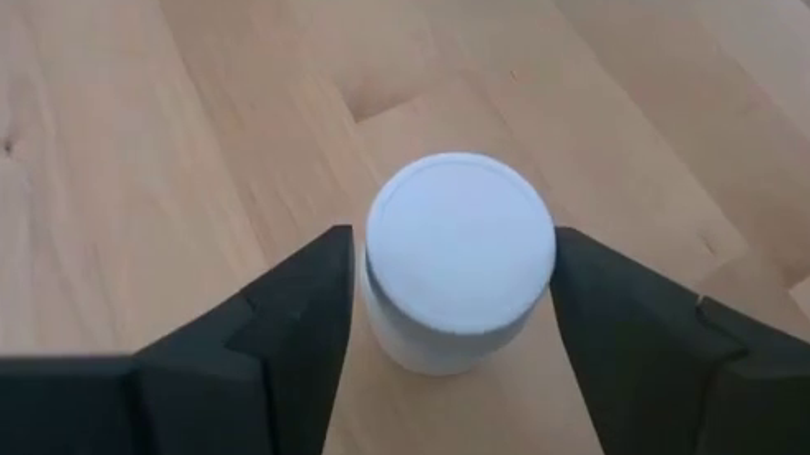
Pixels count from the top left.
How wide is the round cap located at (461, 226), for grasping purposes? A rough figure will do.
Best guess: 0.03 meters.

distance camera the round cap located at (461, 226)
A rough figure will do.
Looks like 0.10 meters.

